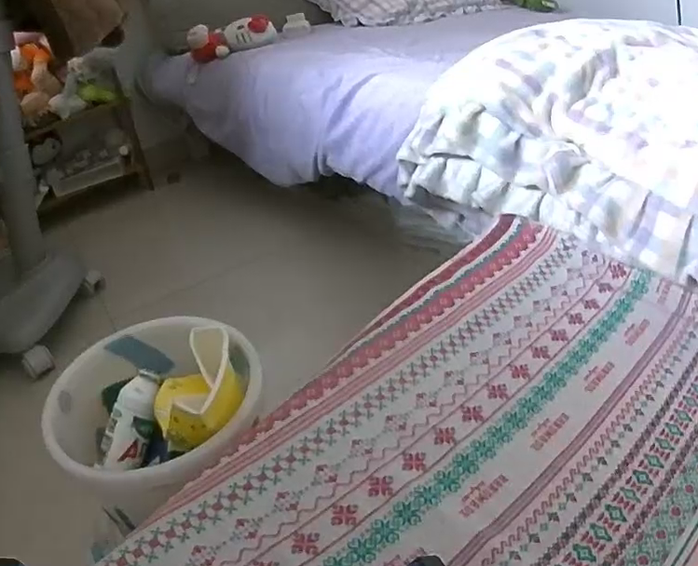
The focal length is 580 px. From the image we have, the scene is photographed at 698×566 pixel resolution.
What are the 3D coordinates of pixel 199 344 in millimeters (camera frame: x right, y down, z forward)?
(-127, 52, 479)

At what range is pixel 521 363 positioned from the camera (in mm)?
402

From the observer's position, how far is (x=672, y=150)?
44.0 cm

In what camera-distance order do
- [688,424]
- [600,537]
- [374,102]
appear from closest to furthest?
1. [600,537]
2. [688,424]
3. [374,102]

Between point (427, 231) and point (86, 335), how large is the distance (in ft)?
2.36

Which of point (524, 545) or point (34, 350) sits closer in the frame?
point (524, 545)

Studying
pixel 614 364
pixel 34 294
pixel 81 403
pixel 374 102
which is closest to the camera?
pixel 614 364

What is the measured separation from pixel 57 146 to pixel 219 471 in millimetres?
1643

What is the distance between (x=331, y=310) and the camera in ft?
3.42

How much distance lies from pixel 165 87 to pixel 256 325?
3.114 feet

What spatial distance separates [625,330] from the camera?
424 millimetres

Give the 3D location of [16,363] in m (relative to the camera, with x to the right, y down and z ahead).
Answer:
(-0.664, 0.142, 1.010)

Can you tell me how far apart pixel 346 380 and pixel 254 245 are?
0.94m

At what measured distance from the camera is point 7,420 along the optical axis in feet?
2.83

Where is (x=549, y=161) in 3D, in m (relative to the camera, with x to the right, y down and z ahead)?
(0.192, -0.121, 0.519)

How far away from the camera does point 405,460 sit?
13.22 inches

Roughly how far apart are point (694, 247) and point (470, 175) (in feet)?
0.90

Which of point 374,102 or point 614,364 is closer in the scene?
point 614,364

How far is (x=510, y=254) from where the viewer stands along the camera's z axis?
526mm

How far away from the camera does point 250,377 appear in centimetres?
43.5

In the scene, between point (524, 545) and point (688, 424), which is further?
point (688, 424)

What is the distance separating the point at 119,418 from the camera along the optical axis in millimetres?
435

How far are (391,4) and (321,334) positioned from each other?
3.892 feet
